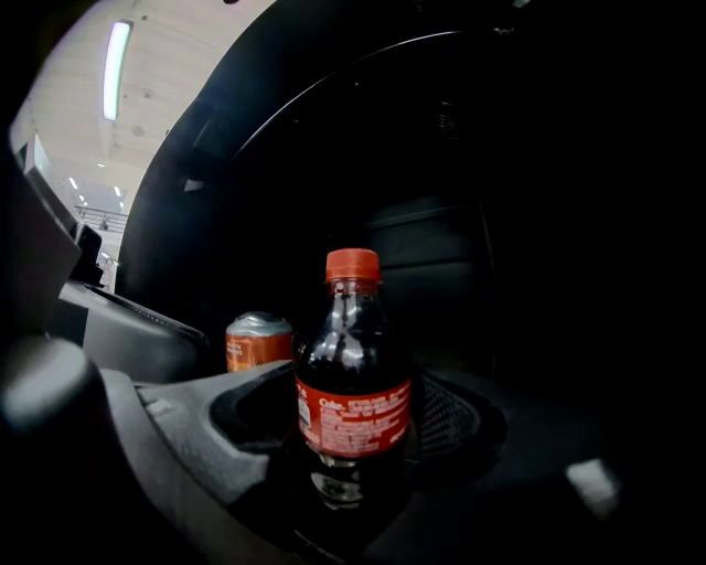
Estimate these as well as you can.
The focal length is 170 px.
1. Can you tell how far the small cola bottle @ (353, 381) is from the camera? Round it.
6cm
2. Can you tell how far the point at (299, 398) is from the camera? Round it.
7cm
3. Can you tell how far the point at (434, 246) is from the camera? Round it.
24cm
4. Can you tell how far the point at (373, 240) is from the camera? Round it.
29cm
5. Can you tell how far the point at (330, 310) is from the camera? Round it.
8cm
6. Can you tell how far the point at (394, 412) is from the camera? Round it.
6cm
